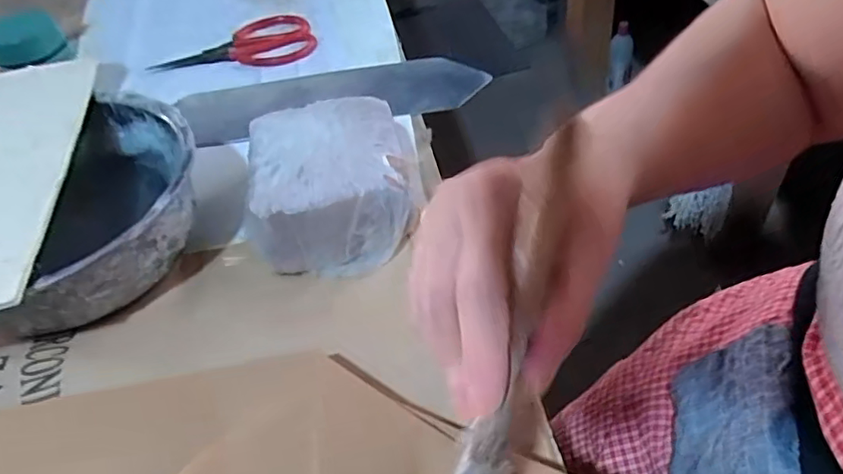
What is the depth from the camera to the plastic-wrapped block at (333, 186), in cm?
46.3
